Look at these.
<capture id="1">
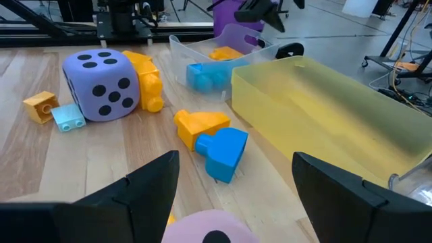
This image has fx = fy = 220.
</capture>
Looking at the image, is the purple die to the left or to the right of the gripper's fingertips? left
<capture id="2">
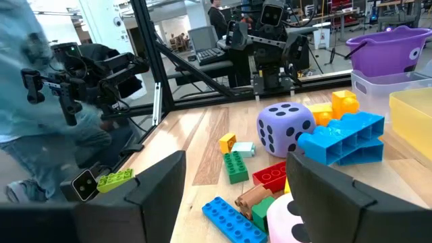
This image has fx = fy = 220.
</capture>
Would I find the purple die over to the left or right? right
